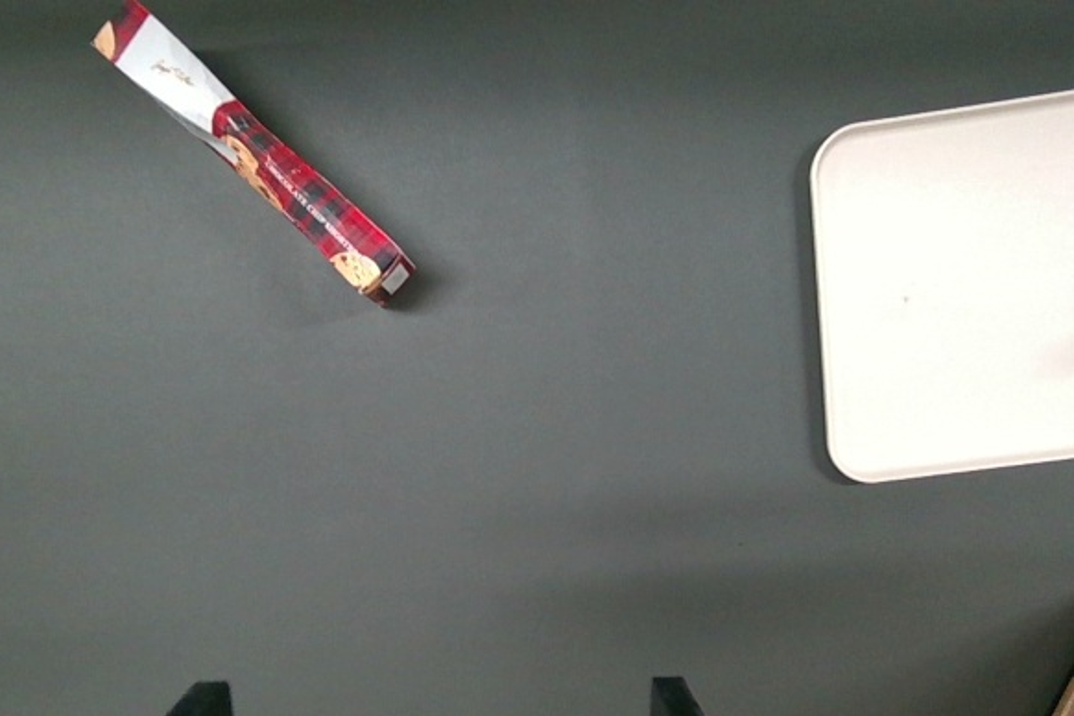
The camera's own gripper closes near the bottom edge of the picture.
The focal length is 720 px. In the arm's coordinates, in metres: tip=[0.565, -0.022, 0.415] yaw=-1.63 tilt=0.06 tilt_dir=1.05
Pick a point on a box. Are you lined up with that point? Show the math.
Box: at (251, 150)
Spot straight below the gripper: (496, 445)
Offset right in the image: about -0.152 m
Offset up in the image: about 0.204 m
Image right, in the arm's axes = (cos(yaw), sin(yaw)) = (cos(-1.63), sin(-1.63)) = (-0.059, -0.998)
Image up, in the arm's axes = (-sin(yaw), cos(yaw)) = (0.998, -0.059)
Move = offset right * image right + offset up * image up = -0.152 * (-0.059, -0.998) + 0.204 * (0.998, -0.059) = (0.213, 0.140) m
Goal = tip + move = (0.565, -0.022) + (0.213, 0.140) = (0.778, 0.118) m
Distance to move = sqrt(0.213^2 + 0.140^2) = 0.255 m
Lined up (within 0.02 m)? 0.255 >= 0.02, so no
